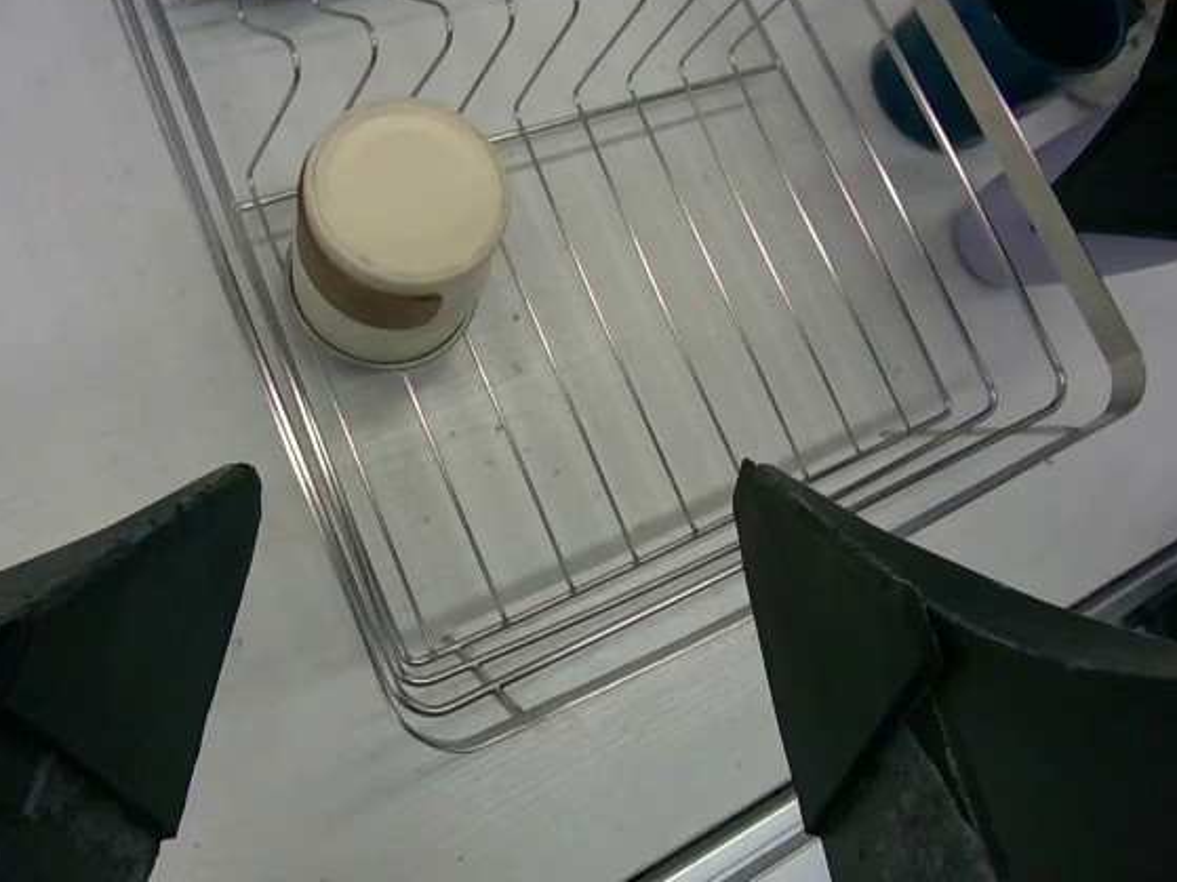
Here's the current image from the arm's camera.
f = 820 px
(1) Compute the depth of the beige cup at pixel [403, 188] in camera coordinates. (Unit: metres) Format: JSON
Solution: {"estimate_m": 0.253}
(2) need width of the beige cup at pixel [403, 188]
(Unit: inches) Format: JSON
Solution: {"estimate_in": 2.4}
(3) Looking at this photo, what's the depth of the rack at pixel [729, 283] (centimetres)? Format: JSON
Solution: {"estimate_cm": 40.5}
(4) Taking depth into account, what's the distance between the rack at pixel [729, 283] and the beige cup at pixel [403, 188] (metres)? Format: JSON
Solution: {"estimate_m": 0.205}
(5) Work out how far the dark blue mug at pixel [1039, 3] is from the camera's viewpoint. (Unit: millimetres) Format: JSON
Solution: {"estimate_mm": 432}
